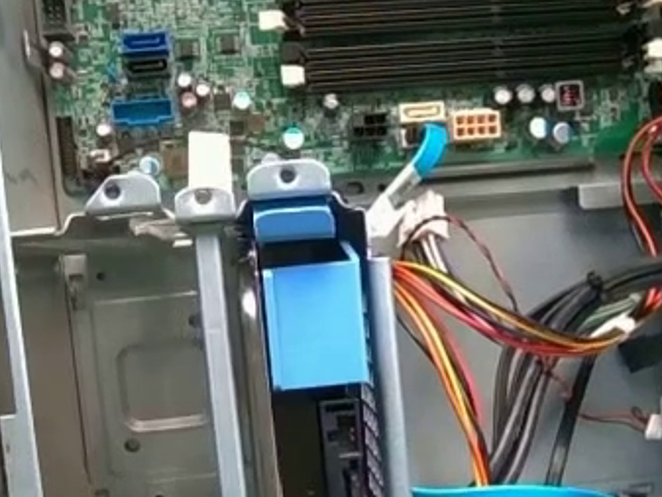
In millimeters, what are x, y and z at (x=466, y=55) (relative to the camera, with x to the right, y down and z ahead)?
(53, -76, 315)

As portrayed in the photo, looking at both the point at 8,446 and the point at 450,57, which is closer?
the point at 8,446

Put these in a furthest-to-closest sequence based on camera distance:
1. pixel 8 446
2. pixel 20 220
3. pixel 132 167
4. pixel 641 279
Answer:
pixel 132 167
pixel 641 279
pixel 20 220
pixel 8 446

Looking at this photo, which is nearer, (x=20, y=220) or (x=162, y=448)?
(x=20, y=220)

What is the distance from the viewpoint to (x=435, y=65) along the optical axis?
31.4 centimetres

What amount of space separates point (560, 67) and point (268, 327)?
206 mm

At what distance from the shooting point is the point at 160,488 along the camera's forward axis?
1.035 feet

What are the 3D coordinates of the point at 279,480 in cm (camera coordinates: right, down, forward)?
(-1.1, 5.2, 17.1)

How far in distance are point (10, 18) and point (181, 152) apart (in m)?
0.08

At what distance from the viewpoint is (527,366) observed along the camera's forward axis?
27.8 cm

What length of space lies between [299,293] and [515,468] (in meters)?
0.14

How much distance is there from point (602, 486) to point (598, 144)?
0.15m

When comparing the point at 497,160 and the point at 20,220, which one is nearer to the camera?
the point at 20,220

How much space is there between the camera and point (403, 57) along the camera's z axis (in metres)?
0.31

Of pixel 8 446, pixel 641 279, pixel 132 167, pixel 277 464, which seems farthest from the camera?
pixel 132 167

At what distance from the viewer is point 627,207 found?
316mm

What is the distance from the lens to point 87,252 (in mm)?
316

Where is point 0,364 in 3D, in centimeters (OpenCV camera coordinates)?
(-6.5, 2.3, 15.1)

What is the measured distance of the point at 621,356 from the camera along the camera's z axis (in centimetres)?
34.2

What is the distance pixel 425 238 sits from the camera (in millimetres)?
312

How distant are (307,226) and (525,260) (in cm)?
19.3

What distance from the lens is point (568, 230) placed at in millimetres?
336

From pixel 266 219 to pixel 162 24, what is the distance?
0.575ft
